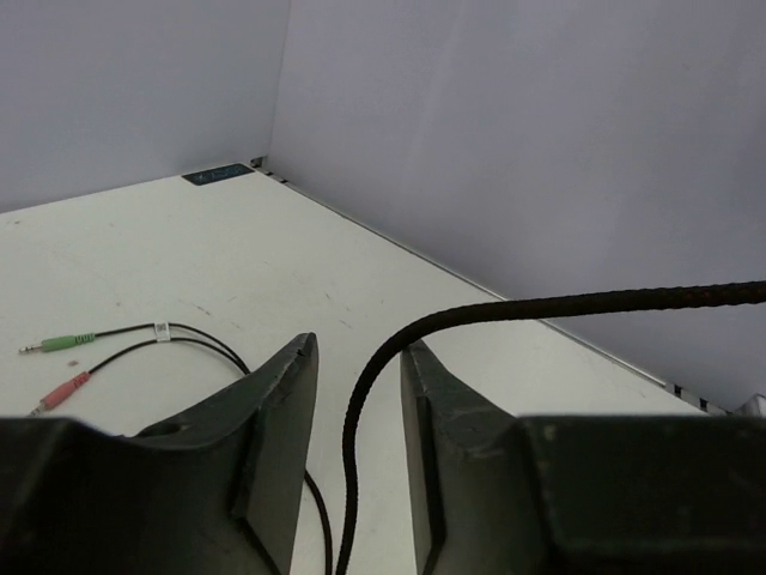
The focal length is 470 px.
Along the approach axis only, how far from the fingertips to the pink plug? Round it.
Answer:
Around 7 cm
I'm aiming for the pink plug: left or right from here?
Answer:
Left
